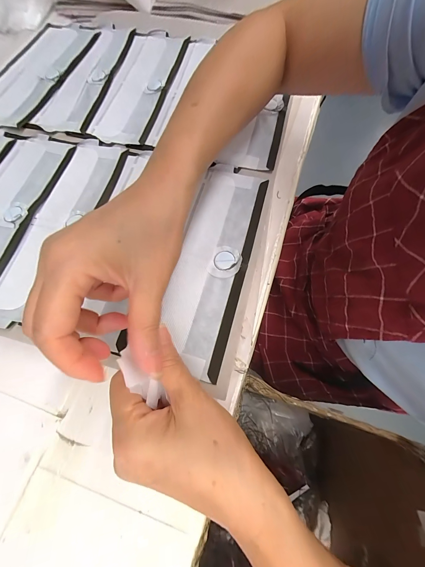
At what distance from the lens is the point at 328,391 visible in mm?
406

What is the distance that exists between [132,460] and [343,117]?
0.732 metres

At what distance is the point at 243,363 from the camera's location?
23.8 cm

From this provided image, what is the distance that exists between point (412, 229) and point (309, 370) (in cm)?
28.9

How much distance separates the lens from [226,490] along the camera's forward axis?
5.56 inches

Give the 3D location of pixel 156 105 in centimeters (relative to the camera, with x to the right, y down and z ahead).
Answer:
(-7.9, -24.8, 34.7)

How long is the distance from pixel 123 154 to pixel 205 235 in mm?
156

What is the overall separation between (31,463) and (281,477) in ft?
1.089

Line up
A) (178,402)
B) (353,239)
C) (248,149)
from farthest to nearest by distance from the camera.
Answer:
(248,149)
(353,239)
(178,402)

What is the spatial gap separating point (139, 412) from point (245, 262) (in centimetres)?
16.3

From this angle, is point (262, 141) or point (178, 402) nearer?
point (178, 402)

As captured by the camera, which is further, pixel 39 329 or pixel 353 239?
pixel 353 239

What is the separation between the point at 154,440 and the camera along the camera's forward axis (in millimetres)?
147

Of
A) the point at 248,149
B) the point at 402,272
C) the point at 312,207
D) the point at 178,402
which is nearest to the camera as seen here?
the point at 178,402

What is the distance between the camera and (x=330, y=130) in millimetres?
586

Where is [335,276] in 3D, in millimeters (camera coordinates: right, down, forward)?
(142, -8, 288)

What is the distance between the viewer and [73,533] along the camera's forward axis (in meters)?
0.204

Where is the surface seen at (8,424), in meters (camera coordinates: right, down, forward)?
(-0.191, 0.132, 0.232)

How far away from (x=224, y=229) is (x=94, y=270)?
168 millimetres

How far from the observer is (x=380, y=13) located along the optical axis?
0.631 feet

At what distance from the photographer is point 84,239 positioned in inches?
5.32

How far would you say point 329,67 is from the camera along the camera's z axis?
0.241 meters

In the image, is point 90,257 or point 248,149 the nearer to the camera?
point 90,257
